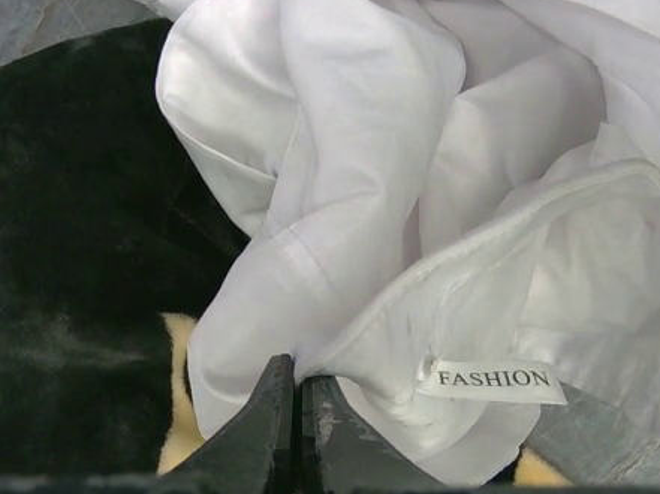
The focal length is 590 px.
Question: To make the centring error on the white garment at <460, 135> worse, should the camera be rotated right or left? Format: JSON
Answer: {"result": "left"}

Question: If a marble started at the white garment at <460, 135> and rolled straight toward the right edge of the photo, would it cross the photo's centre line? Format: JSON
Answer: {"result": "no"}

